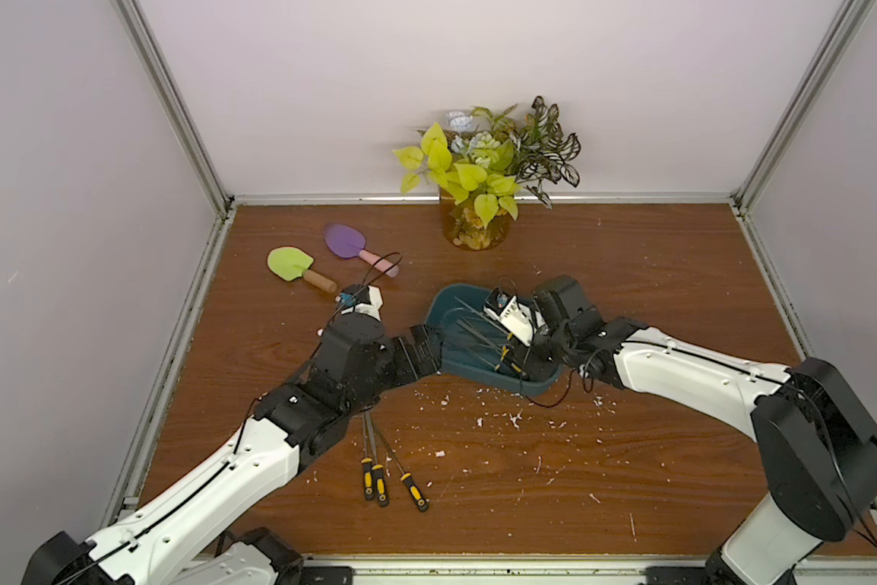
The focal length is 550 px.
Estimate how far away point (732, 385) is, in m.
0.517
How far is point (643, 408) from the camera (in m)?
0.930
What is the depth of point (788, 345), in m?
1.014
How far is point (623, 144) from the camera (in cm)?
115.2
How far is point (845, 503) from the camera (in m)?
0.458
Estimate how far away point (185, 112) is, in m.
1.076
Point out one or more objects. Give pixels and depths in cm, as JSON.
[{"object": "green toy shovel", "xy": [292, 265], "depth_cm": 112.6}, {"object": "amber vase with plants", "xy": [483, 159], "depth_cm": 103.8}]
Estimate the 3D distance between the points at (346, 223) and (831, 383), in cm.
91.7
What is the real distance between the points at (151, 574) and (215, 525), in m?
0.067
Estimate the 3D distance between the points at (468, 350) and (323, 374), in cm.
41.3
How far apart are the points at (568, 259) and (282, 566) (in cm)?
75.5
